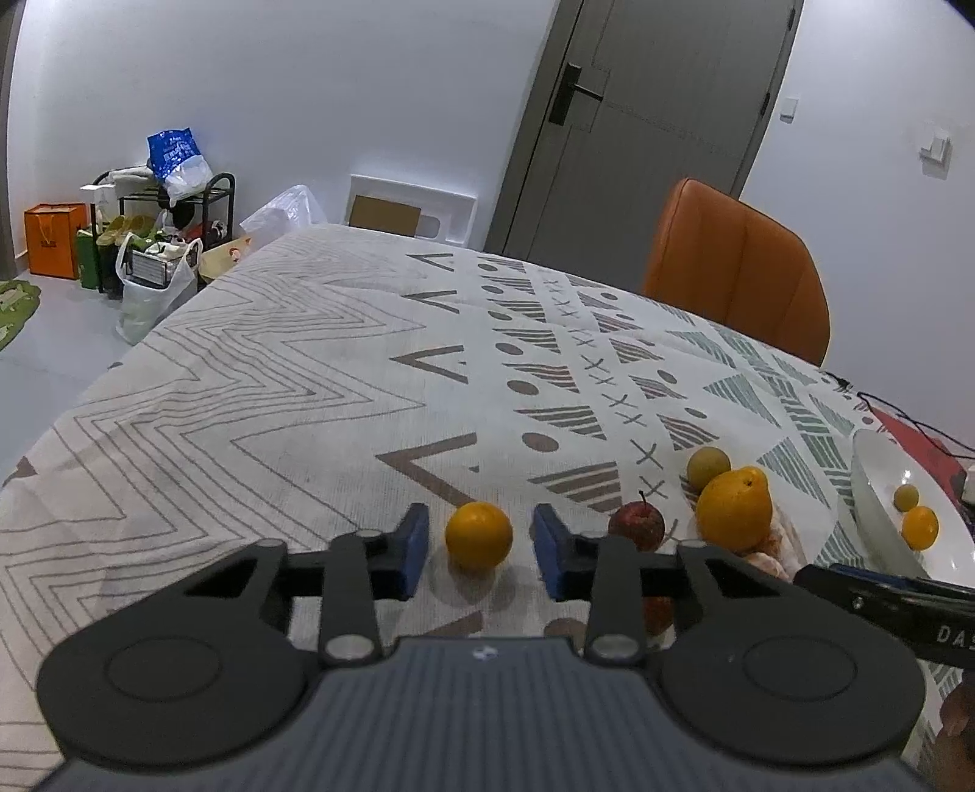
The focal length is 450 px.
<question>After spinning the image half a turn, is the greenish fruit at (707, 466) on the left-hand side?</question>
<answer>yes</answer>
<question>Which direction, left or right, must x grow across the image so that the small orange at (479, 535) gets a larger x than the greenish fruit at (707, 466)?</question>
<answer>left</answer>
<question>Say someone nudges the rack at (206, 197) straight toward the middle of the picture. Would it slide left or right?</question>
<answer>right</answer>
